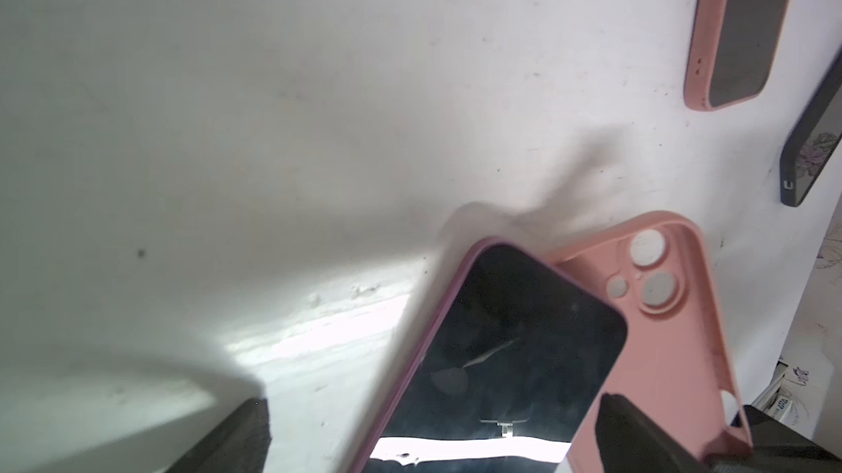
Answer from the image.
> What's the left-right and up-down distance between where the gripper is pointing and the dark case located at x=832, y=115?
331 millimetres right and 32 millimetres up.
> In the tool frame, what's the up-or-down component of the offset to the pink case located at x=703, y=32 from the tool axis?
89 millimetres up.
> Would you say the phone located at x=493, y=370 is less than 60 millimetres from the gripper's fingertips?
Yes.
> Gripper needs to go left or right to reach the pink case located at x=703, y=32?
Right.
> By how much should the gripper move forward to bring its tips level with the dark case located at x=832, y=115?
231 millimetres.
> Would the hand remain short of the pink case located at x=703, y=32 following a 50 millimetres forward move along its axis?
Yes.
